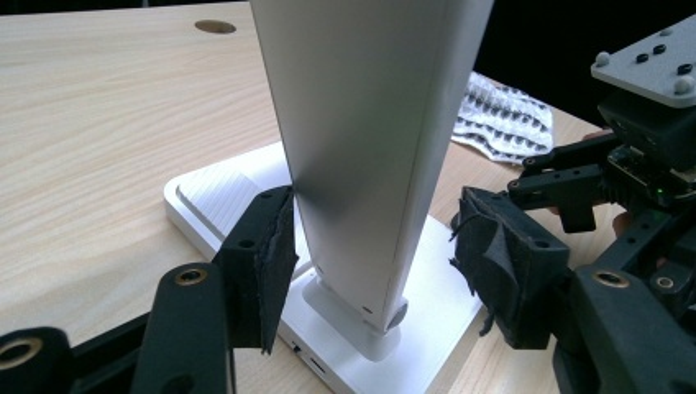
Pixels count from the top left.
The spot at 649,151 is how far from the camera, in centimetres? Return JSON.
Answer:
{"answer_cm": 16.2}
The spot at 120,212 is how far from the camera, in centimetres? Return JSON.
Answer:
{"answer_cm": 20.1}
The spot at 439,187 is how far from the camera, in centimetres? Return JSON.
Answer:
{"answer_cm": 28.0}
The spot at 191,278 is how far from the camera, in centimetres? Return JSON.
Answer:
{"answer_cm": 6.8}
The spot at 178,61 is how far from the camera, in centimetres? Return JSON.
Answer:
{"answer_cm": 35.4}
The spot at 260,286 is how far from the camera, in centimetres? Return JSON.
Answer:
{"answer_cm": 7.2}
